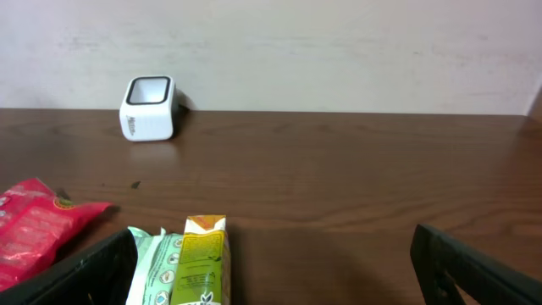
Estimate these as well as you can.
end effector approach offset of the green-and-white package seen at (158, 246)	0.12 metres
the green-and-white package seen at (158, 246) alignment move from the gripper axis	0.10 metres to the left, 0.12 metres down
